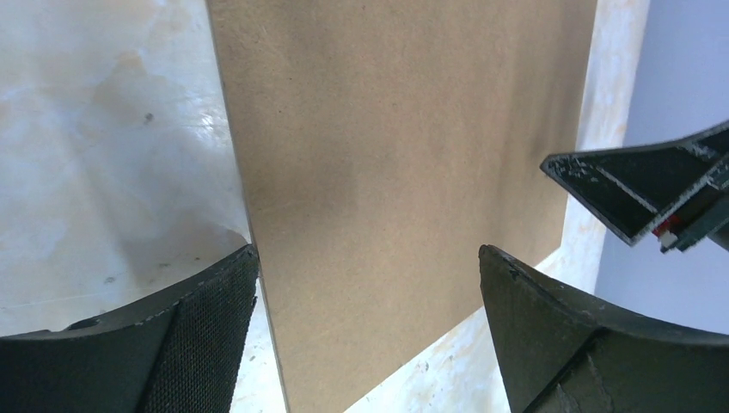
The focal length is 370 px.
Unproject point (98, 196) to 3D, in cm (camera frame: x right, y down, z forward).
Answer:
(-8.3, -0.3, 11.2)

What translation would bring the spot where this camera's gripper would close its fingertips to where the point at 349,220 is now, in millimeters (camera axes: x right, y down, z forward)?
(-10, -12, 33)

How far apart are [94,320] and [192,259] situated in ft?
0.200

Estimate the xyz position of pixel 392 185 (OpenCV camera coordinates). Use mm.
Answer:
(11, -11, 196)

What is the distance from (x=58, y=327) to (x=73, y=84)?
0.242 ft

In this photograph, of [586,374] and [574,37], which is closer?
[586,374]

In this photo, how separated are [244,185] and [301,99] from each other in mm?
41

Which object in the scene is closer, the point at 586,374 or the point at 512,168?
the point at 586,374

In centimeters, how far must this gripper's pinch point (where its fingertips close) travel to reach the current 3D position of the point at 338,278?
4.4

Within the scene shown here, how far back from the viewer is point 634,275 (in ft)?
1.686

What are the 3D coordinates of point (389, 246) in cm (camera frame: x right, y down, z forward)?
(1.1, 2.2, 20.8)

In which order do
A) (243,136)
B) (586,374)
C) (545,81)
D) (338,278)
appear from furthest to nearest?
(545,81), (338,278), (243,136), (586,374)

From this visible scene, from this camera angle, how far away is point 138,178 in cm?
11.8

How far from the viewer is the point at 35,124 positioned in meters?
0.099

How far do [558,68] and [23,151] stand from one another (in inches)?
12.09

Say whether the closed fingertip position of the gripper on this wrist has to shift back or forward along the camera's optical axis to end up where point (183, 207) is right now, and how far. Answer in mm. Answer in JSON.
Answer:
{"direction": "back", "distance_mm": 20}

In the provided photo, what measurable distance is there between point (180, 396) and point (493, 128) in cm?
22.0

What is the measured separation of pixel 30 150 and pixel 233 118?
0.056m

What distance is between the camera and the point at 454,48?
0.646 ft

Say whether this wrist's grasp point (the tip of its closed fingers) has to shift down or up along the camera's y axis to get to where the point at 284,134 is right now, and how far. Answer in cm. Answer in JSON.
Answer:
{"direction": "up", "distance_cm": 4.8}

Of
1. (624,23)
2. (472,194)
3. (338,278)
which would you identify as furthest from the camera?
(624,23)

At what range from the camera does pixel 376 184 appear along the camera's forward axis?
187 mm

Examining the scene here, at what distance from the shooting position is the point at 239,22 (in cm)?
12.5

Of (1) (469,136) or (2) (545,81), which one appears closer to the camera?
(1) (469,136)

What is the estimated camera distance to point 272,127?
0.143 meters

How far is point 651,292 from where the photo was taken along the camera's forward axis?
50.7 cm

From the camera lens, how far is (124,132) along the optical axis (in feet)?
0.368
